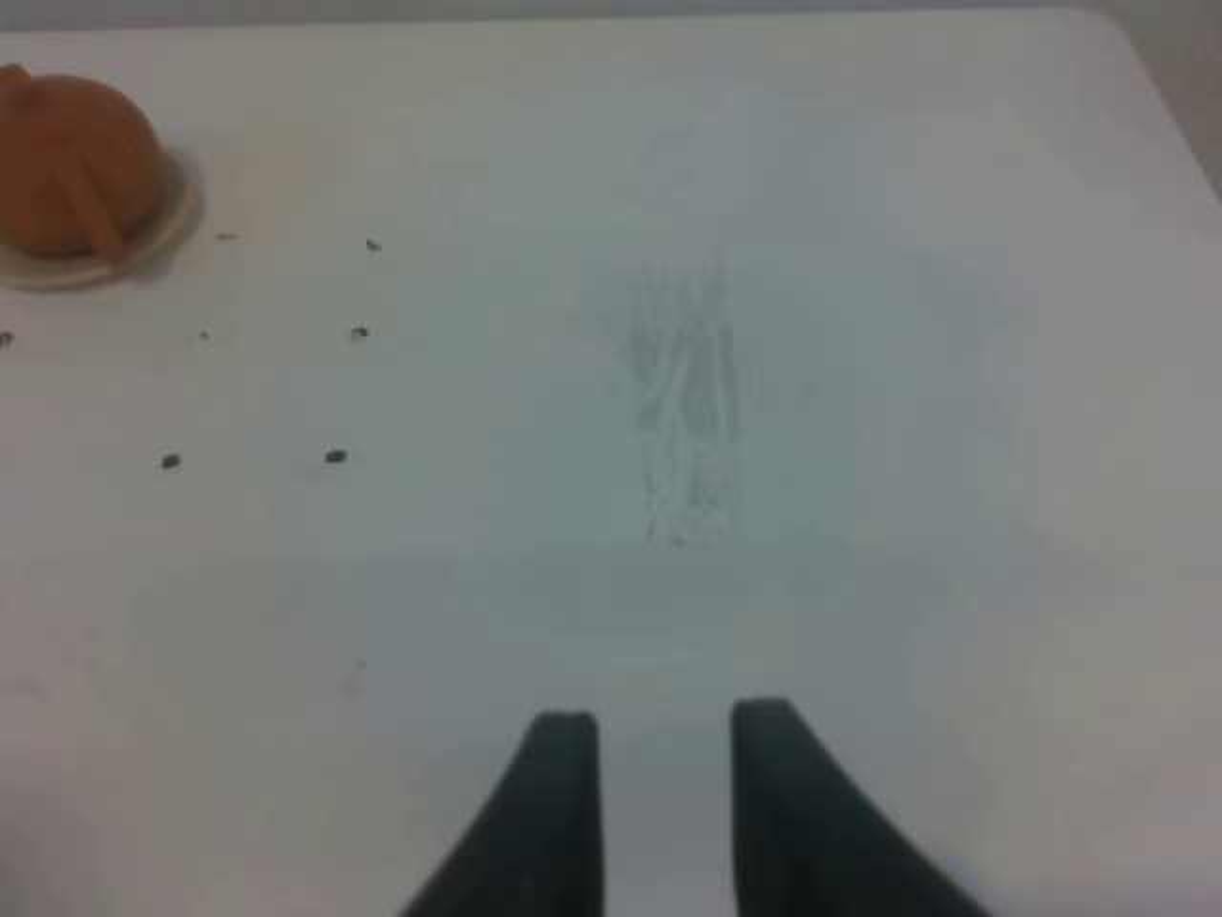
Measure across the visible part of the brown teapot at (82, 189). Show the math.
Actual size ~ 7.6 cm
Edges: (82, 79), (82, 253)
Size in the image = 253 - 79 = 174 px
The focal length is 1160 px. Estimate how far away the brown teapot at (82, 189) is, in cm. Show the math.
Distance from the camera = focal length * actual size / size in the image = 1160 * 7.6 / 174 = 50.7 cm
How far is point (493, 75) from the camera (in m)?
0.640
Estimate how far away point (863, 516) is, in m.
0.448
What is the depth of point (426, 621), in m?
0.418
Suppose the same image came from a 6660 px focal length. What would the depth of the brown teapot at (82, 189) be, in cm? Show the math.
Distance from the camera = focal length * actual size / size in the image = 6660 * 7.6 / 174 = 290.9 cm
